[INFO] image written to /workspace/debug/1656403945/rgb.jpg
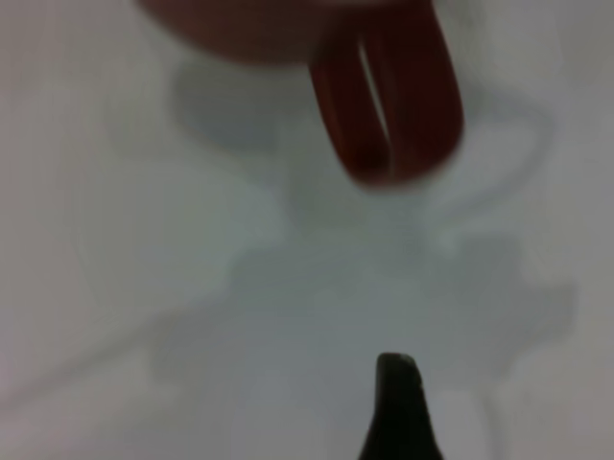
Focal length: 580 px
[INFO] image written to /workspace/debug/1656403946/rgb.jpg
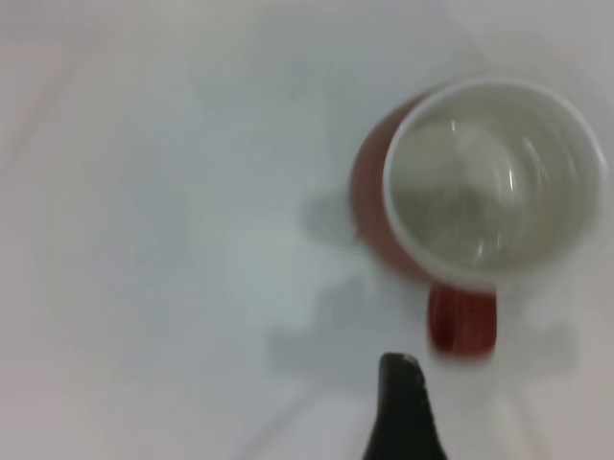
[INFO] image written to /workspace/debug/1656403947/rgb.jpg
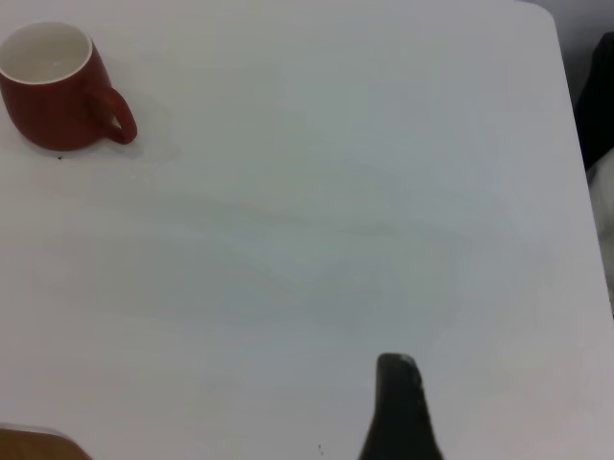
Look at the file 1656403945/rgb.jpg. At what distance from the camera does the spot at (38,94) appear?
16.4 centimetres

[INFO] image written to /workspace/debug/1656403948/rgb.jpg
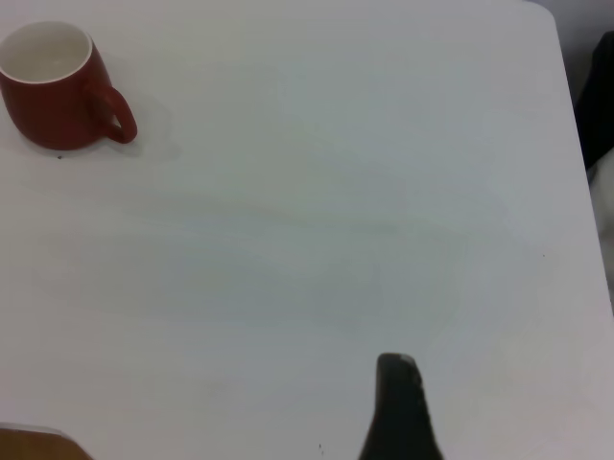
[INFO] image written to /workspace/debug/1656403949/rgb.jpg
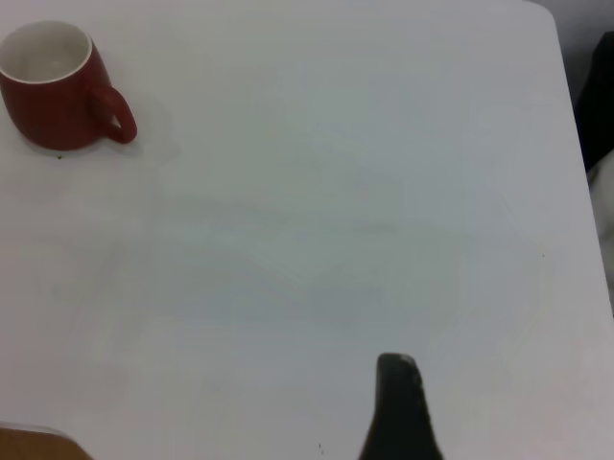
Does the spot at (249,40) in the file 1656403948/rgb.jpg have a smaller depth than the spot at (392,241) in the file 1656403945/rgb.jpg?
no

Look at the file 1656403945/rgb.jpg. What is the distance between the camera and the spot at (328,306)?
19.6 centimetres

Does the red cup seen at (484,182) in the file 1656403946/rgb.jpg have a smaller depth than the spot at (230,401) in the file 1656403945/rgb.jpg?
no

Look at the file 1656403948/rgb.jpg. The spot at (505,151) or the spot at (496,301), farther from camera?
the spot at (505,151)

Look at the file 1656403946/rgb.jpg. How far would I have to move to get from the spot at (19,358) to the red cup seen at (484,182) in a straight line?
24.9 centimetres

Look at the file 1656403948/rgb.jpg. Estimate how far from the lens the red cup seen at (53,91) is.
48.8 centimetres

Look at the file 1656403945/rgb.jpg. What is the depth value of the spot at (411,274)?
19.9 centimetres

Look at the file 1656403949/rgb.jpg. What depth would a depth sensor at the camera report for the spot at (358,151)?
57.8 centimetres

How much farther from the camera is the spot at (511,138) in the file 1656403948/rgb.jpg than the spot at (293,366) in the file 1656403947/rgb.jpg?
13.2 centimetres

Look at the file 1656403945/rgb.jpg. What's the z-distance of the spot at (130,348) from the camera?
18.6 centimetres

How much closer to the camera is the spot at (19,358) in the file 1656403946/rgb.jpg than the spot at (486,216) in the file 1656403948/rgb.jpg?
25.0 centimetres

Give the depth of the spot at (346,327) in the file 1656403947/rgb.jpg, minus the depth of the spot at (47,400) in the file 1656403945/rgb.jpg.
30.2 centimetres

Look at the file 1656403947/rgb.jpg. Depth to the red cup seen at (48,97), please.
49.1 centimetres

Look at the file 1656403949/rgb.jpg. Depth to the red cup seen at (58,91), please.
49.0 centimetres

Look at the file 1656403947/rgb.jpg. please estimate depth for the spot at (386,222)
54.1 centimetres

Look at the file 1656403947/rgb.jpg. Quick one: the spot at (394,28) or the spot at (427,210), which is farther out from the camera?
the spot at (394,28)

